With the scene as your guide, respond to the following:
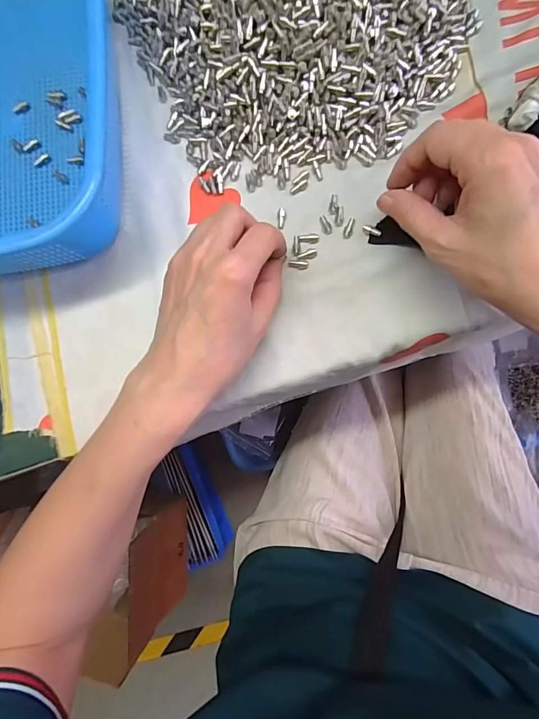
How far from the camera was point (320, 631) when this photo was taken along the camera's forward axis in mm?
330

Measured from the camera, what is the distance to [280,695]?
253 millimetres

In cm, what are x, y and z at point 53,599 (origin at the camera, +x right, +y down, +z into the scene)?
(-12.7, 14.1, 23.1)

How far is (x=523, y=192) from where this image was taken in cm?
17.5

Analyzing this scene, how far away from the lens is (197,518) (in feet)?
3.009

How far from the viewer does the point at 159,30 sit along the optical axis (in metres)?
0.298

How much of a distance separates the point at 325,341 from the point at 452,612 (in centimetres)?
28.5

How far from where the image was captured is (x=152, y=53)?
30.2 centimetres

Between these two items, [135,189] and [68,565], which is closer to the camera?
[68,565]

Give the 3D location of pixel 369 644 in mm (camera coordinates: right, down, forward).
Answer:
(78, 223, 307)

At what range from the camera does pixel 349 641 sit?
12.37 inches

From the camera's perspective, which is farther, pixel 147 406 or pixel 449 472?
pixel 449 472

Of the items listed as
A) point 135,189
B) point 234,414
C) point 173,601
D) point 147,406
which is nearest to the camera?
point 147,406

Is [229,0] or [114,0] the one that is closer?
[229,0]

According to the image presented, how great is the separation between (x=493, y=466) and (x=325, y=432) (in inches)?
6.92

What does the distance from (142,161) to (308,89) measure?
13.1 centimetres

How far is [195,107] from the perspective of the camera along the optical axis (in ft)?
0.942

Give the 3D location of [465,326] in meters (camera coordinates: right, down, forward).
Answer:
(0.125, -0.021, 0.251)

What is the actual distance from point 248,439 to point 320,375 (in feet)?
2.336

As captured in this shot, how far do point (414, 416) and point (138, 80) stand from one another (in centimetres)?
42.5

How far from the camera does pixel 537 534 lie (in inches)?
15.00

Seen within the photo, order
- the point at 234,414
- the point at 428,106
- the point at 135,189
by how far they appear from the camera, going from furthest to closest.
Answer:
the point at 234,414
the point at 135,189
the point at 428,106

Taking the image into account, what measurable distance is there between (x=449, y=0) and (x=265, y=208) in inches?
7.22
